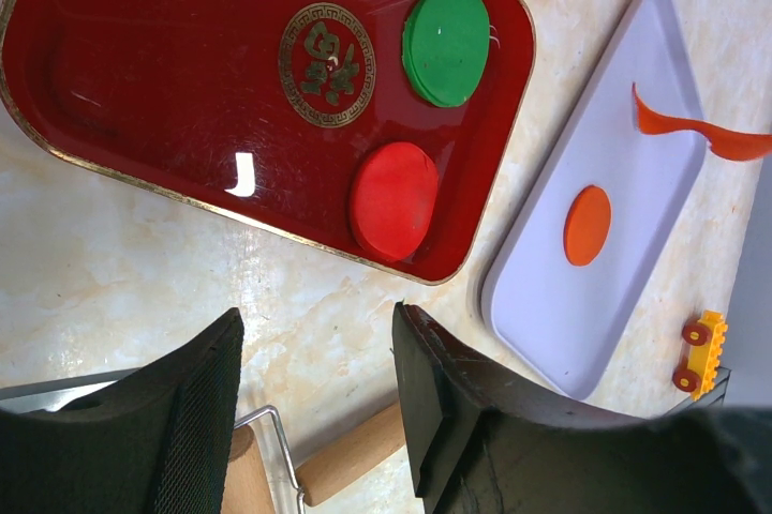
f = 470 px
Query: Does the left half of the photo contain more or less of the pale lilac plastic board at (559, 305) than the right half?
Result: less
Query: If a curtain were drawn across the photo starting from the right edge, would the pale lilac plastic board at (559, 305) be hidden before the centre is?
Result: yes
